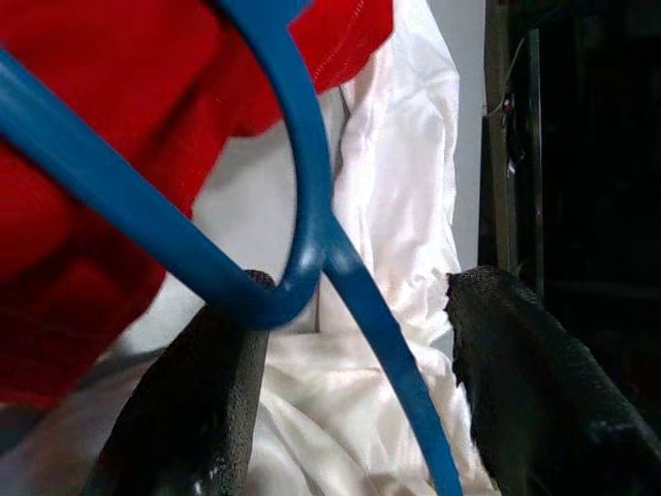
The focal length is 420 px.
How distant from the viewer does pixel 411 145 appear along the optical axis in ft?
0.820

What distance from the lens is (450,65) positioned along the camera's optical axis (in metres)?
0.311

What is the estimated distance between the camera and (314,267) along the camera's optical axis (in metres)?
0.073

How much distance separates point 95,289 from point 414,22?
0.914 feet

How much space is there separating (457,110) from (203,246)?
0.937ft

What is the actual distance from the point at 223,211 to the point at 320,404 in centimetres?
8.3

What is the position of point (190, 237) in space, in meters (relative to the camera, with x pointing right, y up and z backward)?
(-0.020, 0.001, -0.061)

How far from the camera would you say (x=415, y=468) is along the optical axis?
0.198 meters

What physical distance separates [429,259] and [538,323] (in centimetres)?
19.1

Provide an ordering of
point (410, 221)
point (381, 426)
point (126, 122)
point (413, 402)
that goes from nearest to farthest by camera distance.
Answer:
point (126, 122)
point (413, 402)
point (381, 426)
point (410, 221)

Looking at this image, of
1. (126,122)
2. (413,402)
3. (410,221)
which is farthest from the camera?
(410,221)

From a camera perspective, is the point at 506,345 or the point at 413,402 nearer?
the point at 506,345

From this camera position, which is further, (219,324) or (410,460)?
(410,460)

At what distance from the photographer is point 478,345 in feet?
0.277

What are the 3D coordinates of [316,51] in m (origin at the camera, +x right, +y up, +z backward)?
(-0.004, 0.056, -0.122)

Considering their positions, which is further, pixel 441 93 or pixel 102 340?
pixel 441 93

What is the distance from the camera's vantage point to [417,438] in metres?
0.111

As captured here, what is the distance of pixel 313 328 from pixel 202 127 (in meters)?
0.124

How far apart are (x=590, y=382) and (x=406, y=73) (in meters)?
0.227

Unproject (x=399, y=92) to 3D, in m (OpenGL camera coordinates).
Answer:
(0.041, 0.087, -0.243)

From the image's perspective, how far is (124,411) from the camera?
6.3cm

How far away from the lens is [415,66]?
26.7 cm

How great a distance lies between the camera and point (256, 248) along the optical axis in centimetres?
16.4
